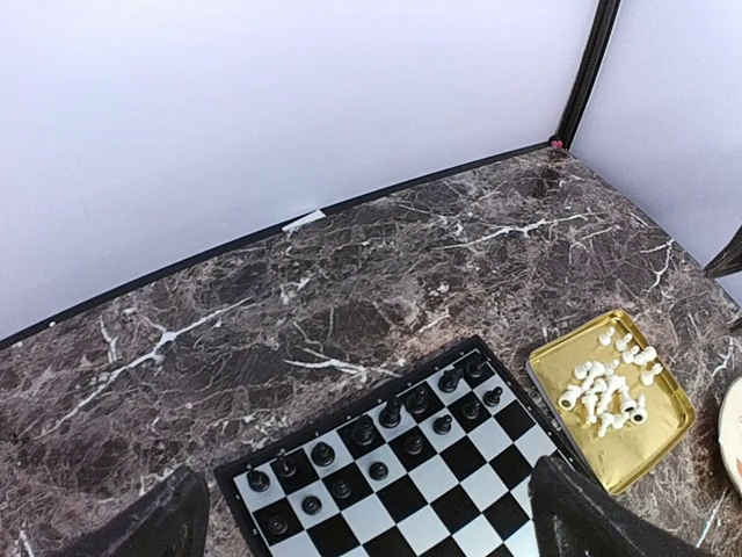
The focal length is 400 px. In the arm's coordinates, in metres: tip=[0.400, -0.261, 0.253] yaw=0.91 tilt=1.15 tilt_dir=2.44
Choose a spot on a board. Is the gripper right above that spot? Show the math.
Board: at (446, 493)
Where the gripper would land: (349, 545)
Gap right in the picture ≈ 0.079 m
Gap up in the picture ≈ 0.040 m
Picture right, in the arm's axes = (cos(yaw), sin(yaw)) = (cos(0.91), sin(0.91)) = (0.614, 0.790)
Picture up, in the arm's axes = (-sin(yaw), cos(yaw)) = (-0.790, 0.614)
Move = gap right × picture right + gap up × picture up = 0.079 × (0.614, 0.790) + 0.040 × (-0.790, 0.614) = (0.017, 0.087) m
Target = tip + move = (0.400, -0.261) + (0.017, 0.087) = (0.417, -0.174) m
Length of the move = √(0.017² + 0.087²) = 0.089 m
Lined up (within 0.02 m)? 0.089 ≥ 0.02, so no
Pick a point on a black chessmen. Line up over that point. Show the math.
Black chessmen: at (259, 482)
Where the gripper would land: (349, 545)
Gap right in the picture ≈ -0.072 m
Gap up in the picture ≈ 0.048 m
Picture right, in the arm's axes = (cos(yaw), sin(yaw)) = (cos(0.91), sin(0.91)) = (0.614, 0.790)
Picture up, in the arm's axes = (-sin(yaw), cos(yaw)) = (-0.790, 0.614)
Move = gap right × picture right + gap up × picture up = -0.072 × (0.614, 0.790) + 0.048 × (-0.790, 0.614) = (-0.082, -0.027) m
Target = tip + move = (0.400, -0.261) + (-0.082, -0.027) = (0.318, -0.288) m
Length of the move = √((-0.082)² + (-0.027)²) = 0.086 m
Lined up already (within 0.02 m)? 0.086 ≥ 0.02, so no
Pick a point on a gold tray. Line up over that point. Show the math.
Gold tray: at (619, 457)
Where the gripper would land: (349, 545)
Gap right in the picture ≈ 0.270 m
Gap up in the picture ≈ 0.052 m
Picture right, in the arm's axes = (cos(yaw), sin(yaw)) = (cos(0.91), sin(0.91)) = (0.614, 0.790)
Picture up, in the arm's axes = (-sin(yaw), cos(yaw)) = (-0.790, 0.614)
Move = gap right × picture right + gap up × picture up = 0.270 × (0.614, 0.790) + 0.052 × (-0.790, 0.614) = (0.125, 0.245) m
Target = tip + move = (0.400, -0.261) + (0.125, 0.245) = (0.525, -0.016) m
Length of the move = √(0.125² + 0.245²) = 0.275 m
Lined up already (within 0.02 m)? 0.275 ≥ 0.02, so no
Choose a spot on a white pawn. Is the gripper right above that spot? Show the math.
White pawn: at (622, 342)
Where the gripper would land: (349, 545)
Gap right in the picture ≈ 0.316 m
Gap up in the picture ≈ 0.183 m
Picture right, in the arm's axes = (cos(yaw), sin(yaw)) = (cos(0.91), sin(0.91)) = (0.614, 0.790)
Picture up, in the arm's axes = (-sin(yaw), cos(yaw)) = (-0.790, 0.614)
Move = gap right × picture right + gap up × picture up = 0.316 × (0.614, 0.790) + 0.183 × (-0.790, 0.614) = (0.049, 0.362) m
Target = tip + move = (0.400, -0.261) + (0.049, 0.362) = (0.449, 0.101) m
Length of the move = √(0.049² + 0.362²) = 0.365 m
Lined up (within 0.02 m)? 0.365 ≥ 0.02, so no
